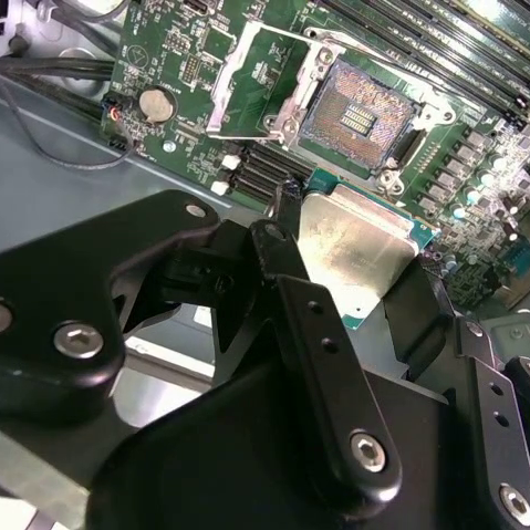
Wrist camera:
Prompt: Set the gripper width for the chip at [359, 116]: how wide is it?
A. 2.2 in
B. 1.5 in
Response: A

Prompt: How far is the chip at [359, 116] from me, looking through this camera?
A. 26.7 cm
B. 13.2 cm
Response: A

